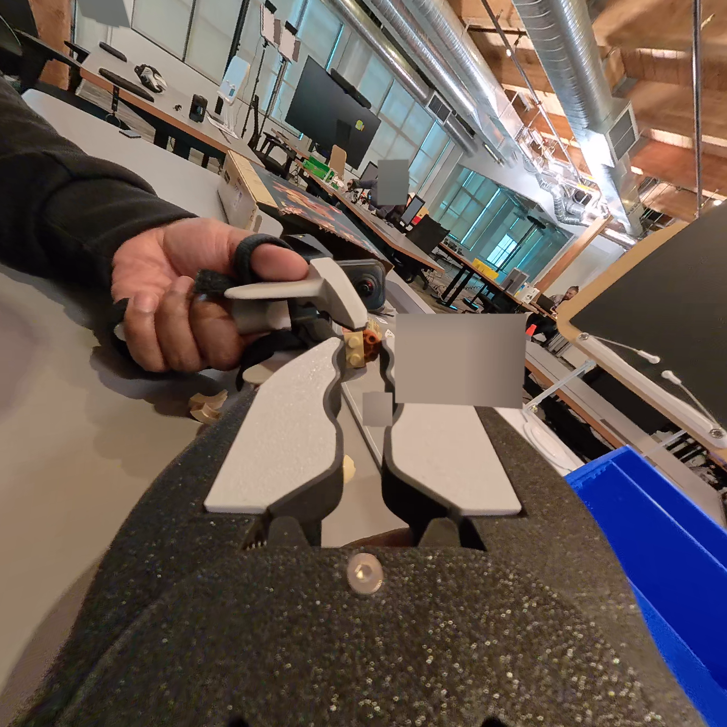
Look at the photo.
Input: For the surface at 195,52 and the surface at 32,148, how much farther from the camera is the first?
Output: 480.8 centimetres more distance.
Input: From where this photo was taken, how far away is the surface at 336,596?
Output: The surface at 336,596 sits about 4.7 centimetres away.
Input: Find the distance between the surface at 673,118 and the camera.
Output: Its depth is about 334.9 centimetres.
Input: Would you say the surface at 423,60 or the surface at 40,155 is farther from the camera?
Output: It would be the surface at 423,60.
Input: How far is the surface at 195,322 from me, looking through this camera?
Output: Roughly 17.0 centimetres from the viewpoint.
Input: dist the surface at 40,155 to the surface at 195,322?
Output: Somewhere around 14.7 centimetres.
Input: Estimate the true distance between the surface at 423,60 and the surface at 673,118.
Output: Around 333.1 centimetres, point to point.
